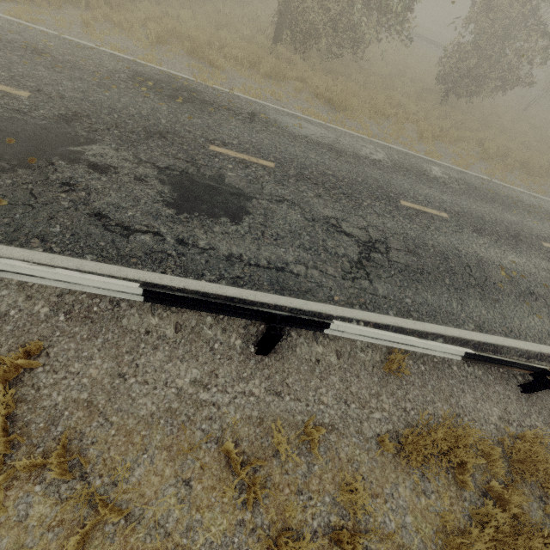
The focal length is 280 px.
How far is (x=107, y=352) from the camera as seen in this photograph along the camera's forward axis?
136 inches

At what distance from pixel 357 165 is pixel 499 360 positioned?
5755 mm

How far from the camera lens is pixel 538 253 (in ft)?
25.8

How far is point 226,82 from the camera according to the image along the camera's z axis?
922cm

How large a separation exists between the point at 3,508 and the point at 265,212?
16.5ft

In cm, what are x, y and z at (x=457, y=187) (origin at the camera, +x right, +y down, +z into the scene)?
(599, -286, 902)

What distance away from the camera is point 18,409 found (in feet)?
9.53

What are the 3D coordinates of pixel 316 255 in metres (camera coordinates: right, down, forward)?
(0.80, -0.37, 5.25)

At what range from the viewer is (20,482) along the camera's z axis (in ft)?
8.55

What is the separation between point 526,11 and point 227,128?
1612 centimetres

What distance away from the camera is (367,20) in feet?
42.6

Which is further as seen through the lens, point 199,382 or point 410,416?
point 410,416

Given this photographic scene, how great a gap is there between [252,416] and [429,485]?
8.33 feet

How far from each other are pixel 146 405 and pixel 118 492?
82 cm

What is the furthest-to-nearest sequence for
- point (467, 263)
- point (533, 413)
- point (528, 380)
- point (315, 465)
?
1. point (467, 263)
2. point (528, 380)
3. point (533, 413)
4. point (315, 465)

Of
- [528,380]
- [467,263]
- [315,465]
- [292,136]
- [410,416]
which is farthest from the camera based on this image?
[292,136]

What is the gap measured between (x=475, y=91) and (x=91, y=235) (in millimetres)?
20027

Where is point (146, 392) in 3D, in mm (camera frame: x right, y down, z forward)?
(-1557, 1421, 3332)

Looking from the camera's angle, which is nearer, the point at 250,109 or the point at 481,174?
the point at 250,109

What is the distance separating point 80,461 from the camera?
2.81 metres

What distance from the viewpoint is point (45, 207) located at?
13.7 ft

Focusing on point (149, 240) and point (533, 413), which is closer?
point (149, 240)

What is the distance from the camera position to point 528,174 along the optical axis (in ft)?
42.3
